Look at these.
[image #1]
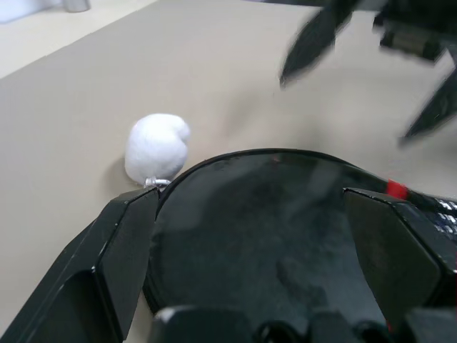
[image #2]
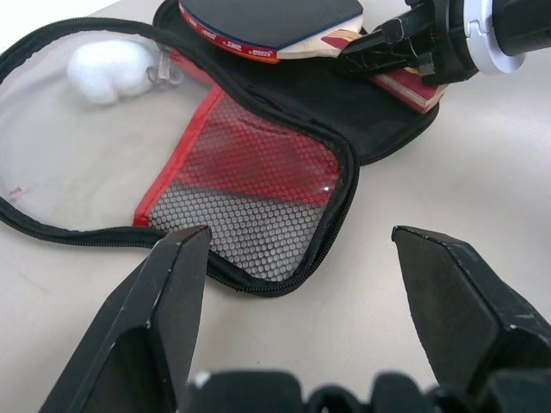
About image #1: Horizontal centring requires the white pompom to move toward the right.
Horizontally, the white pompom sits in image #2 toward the left.
